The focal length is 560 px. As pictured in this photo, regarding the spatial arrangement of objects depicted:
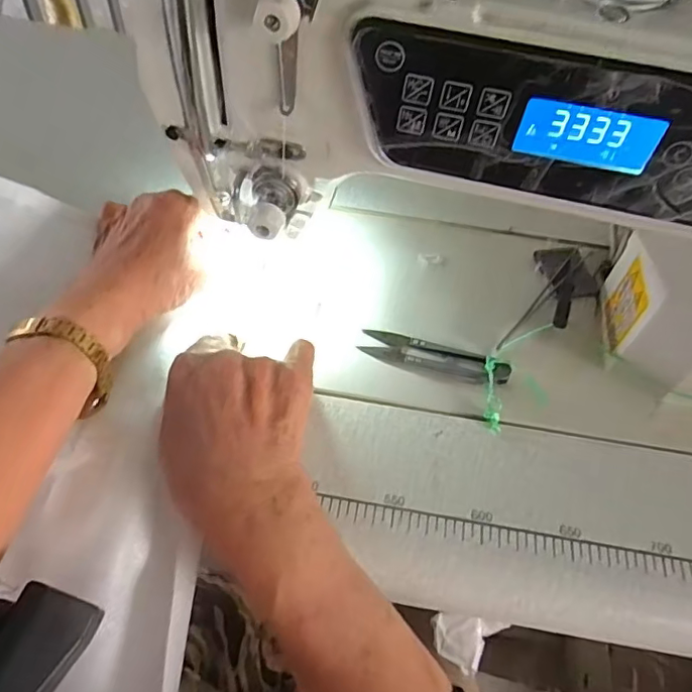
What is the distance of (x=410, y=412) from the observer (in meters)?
0.356

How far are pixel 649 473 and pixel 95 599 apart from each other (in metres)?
0.317

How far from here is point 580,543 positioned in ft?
1.032

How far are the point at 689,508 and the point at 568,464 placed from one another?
71mm

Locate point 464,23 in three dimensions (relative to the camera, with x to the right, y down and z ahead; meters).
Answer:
(0.045, -0.123, 0.214)

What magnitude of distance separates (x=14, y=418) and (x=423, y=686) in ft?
0.711

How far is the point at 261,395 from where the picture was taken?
296 mm

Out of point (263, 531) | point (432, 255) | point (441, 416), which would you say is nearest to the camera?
point (263, 531)

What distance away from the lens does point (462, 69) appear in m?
0.225

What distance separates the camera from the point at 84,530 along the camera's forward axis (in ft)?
0.942

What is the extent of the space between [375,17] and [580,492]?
276 mm

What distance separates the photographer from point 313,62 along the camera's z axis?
0.778 ft

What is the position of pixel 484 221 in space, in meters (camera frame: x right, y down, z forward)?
(0.114, -0.102, 0.462)

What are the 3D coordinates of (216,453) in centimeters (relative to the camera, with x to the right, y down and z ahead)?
(-6.3, 5.2, 27.3)

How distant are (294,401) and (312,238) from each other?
0.561 ft

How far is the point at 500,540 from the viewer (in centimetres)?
31.2

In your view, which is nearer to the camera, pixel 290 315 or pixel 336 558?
pixel 336 558

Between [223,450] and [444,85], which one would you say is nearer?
[444,85]

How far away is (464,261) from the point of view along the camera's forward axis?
43.7cm

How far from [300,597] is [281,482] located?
52 mm

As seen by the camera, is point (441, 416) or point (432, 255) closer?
point (441, 416)

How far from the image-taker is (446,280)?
42.5 centimetres

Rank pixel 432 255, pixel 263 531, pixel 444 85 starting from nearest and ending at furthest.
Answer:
pixel 444 85
pixel 263 531
pixel 432 255
